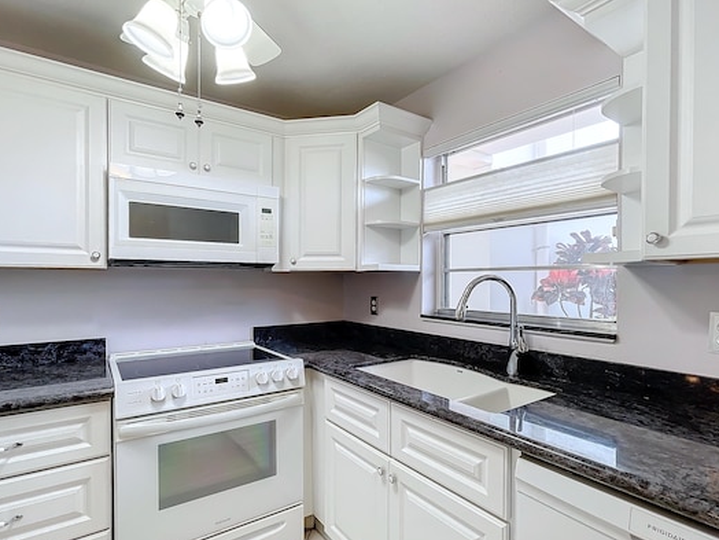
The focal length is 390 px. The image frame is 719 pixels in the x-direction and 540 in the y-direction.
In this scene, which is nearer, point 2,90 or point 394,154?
point 2,90

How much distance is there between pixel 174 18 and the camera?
1149 mm

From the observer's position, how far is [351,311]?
2.69 meters

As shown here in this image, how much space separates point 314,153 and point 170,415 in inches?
57.6

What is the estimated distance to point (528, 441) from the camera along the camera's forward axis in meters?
0.97

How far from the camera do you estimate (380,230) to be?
2.22m

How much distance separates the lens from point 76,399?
1.32 metres

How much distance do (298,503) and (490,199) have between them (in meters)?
1.70

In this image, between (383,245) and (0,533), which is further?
(383,245)

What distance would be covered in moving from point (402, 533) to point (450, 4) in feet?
6.56

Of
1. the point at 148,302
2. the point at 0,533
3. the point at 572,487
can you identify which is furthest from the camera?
the point at 148,302

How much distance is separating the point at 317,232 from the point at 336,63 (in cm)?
87

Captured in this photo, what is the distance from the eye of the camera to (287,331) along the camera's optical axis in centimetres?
246

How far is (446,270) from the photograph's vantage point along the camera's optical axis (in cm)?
224

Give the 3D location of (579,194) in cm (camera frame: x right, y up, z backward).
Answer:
(85, 29, -156)

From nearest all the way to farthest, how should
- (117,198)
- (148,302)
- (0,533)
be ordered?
(0,533) < (117,198) < (148,302)

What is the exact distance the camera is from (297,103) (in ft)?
8.04

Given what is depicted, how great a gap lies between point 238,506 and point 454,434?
3.53 ft

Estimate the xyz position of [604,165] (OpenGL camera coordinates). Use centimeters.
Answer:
(90, 38, -148)

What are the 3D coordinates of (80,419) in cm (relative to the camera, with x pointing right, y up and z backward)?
(-101, -54, -135)

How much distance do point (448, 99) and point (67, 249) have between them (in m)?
1.94

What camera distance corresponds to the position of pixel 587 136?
1633 millimetres

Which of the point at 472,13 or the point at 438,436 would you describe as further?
the point at 472,13
